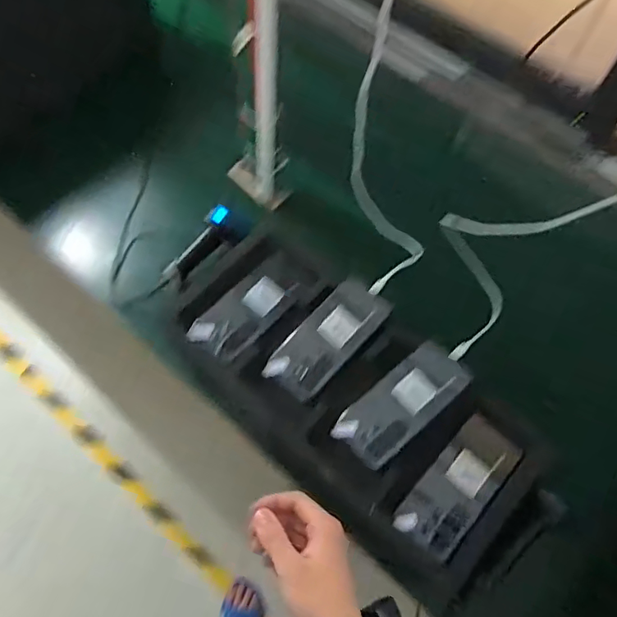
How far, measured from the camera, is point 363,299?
693 millimetres

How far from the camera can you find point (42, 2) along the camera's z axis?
0.890m

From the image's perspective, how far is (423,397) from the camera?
25.02 inches

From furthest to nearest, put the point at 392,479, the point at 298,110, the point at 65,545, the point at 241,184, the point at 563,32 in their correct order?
the point at 65,545 → the point at 241,184 → the point at 298,110 → the point at 392,479 → the point at 563,32

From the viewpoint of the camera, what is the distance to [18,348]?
1.547 m

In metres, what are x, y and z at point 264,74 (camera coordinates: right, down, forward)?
(-0.061, -0.324, 0.711)

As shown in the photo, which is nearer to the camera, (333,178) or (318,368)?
(318,368)

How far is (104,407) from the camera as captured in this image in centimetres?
152.4

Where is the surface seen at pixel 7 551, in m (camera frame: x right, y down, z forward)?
(-0.790, 0.639, 1.351)

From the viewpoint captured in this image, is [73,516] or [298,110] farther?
[73,516]

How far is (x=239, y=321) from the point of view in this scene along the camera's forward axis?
0.695m

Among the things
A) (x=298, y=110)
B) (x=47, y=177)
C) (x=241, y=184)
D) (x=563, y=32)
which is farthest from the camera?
(x=47, y=177)

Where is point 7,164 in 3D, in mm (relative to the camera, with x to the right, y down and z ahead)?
(-611, -293, 1045)

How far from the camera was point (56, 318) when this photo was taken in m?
1.564

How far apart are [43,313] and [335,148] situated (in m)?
1.156

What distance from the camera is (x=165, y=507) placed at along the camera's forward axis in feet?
4.788

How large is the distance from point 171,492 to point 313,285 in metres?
1.039

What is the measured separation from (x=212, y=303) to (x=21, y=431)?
1.093 meters

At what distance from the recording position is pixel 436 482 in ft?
1.999

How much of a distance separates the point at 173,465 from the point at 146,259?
840 millimetres

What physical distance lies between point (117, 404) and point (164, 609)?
0.569m

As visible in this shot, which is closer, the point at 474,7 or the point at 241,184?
the point at 474,7

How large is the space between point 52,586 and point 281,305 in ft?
3.771
